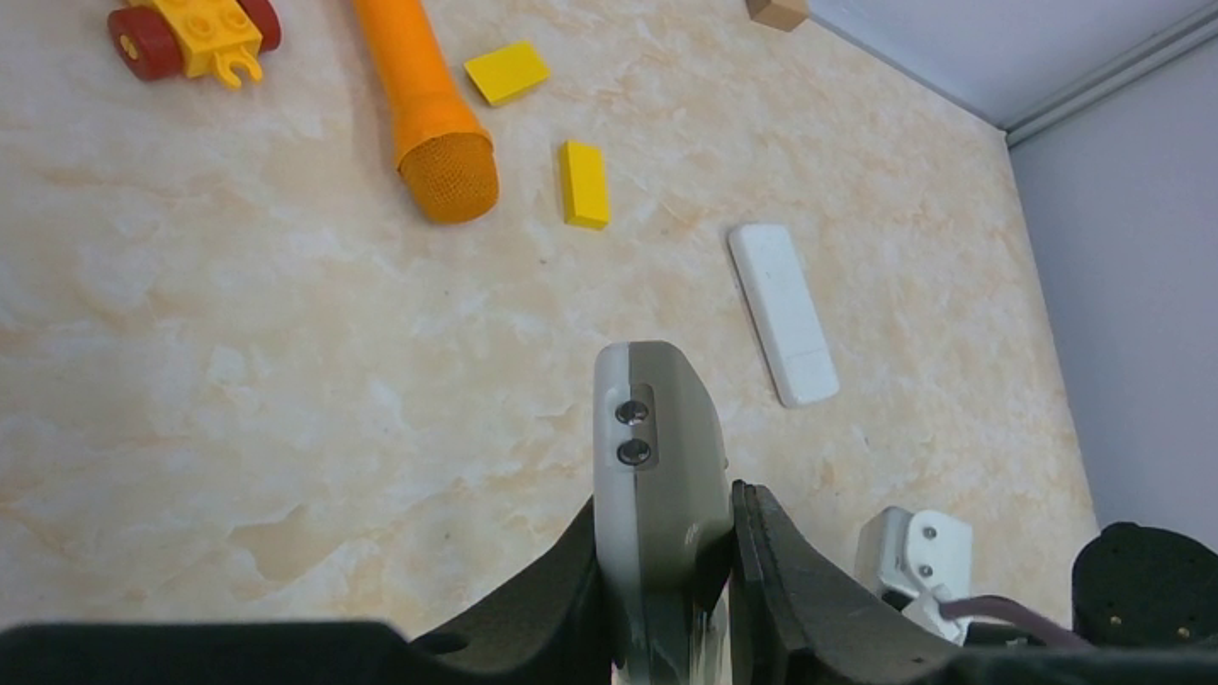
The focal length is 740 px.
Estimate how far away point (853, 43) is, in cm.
71.7
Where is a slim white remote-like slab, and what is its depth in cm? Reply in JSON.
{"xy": [760, 242], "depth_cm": 52.1}
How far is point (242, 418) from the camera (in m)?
0.31
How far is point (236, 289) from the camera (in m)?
0.32
